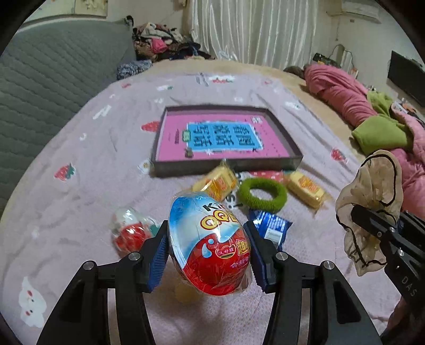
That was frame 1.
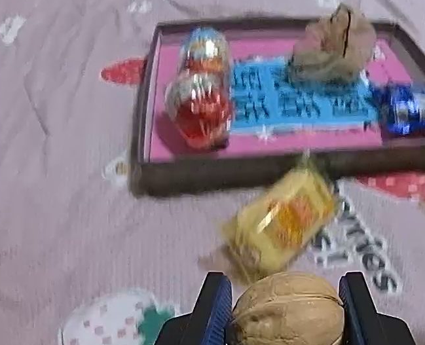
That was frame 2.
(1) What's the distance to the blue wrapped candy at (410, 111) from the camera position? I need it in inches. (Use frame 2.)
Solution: Around 13.6 inches.
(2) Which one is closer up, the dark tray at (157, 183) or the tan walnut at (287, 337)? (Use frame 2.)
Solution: The tan walnut is closer to the camera.
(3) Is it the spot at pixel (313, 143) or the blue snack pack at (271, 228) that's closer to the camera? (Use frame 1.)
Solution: Pretty sure it's the blue snack pack at (271, 228).
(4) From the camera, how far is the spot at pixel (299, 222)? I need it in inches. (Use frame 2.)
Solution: Approximately 10.6 inches.
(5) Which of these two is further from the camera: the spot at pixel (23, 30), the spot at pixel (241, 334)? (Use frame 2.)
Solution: The spot at pixel (23, 30) is farther.
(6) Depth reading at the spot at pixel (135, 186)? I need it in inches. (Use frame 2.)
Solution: Its depth is about 13.1 inches.
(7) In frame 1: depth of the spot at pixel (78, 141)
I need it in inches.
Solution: Estimated at 13.5 inches.
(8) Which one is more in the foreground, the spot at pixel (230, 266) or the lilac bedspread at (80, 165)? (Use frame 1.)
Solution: The spot at pixel (230, 266).
